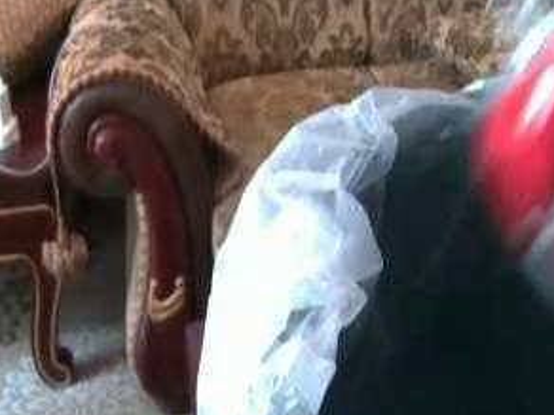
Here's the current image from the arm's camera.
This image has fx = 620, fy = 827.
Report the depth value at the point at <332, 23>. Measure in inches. 72.4 in.
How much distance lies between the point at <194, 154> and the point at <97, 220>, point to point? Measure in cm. 25.0 cm.
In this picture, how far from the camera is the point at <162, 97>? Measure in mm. 1236 mm.
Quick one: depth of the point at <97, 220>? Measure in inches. 52.4 in.
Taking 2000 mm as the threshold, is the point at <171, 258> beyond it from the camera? No.
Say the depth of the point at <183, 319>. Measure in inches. 53.8 in.
